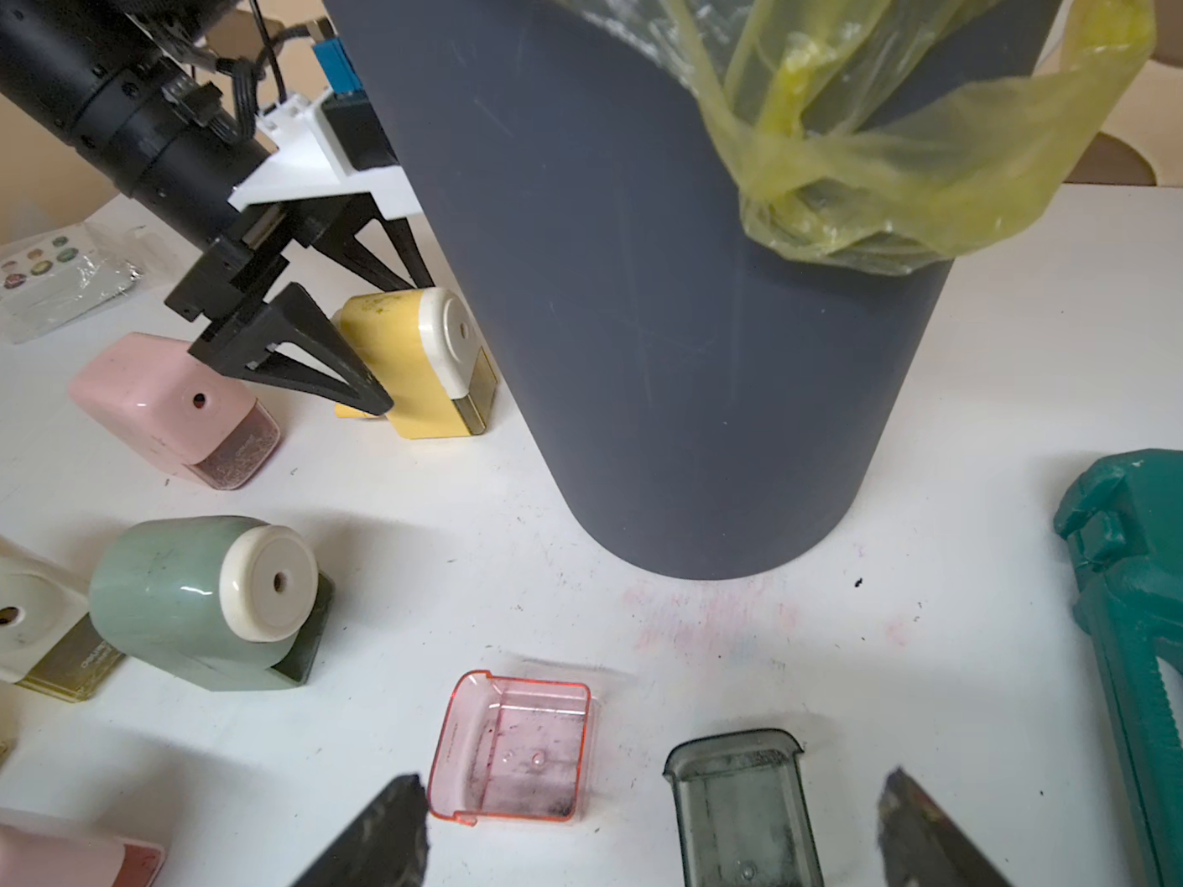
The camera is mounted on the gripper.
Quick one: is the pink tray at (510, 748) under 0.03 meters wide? No
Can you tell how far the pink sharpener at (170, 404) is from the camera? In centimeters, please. 31.9
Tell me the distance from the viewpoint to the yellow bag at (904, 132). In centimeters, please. 10.6
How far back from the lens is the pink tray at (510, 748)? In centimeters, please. 26.7
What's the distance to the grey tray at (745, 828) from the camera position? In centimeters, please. 23.7
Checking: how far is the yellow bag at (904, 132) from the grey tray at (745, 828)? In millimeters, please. 234
